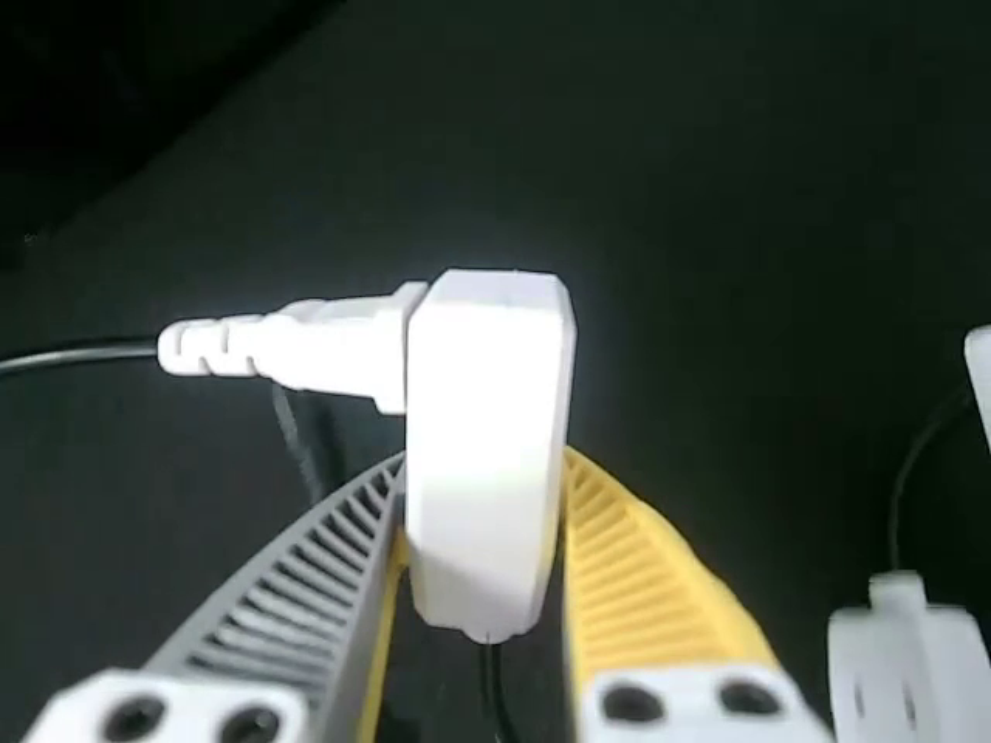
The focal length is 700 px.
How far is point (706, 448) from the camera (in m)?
0.19
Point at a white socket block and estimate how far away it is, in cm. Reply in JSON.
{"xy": [490, 359], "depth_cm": 9.7}
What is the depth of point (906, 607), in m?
0.16
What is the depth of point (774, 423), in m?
0.19
